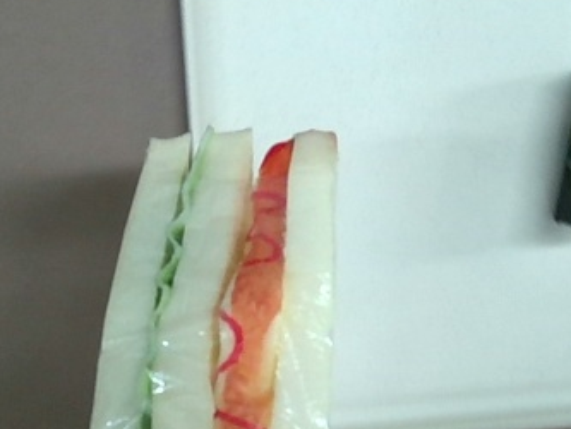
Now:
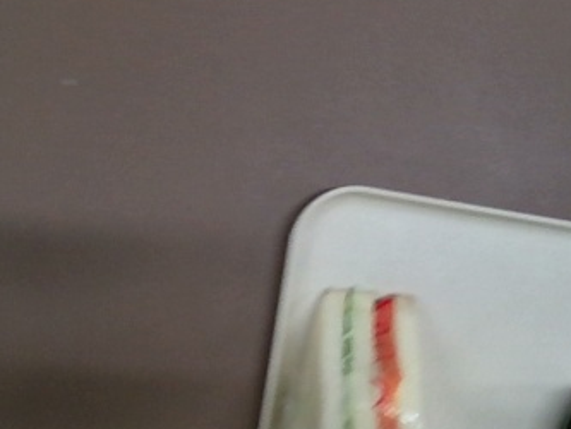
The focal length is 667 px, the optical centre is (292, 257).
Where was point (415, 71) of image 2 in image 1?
out of view
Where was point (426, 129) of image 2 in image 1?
out of view
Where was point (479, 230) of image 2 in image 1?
out of view
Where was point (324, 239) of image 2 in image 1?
out of view
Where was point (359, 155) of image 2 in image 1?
out of view
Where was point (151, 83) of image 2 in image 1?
out of view
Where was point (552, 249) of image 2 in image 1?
out of view
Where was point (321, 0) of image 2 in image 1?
out of view
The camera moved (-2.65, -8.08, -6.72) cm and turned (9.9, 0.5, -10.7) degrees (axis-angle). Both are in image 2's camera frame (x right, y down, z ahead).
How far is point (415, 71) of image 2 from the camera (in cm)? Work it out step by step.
Match in image 1: out of view, so can't triangulate
Estimated depth: about 35.7 cm
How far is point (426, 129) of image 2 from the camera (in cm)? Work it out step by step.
Match in image 1: out of view, so can't triangulate
Estimated depth: about 36.0 cm
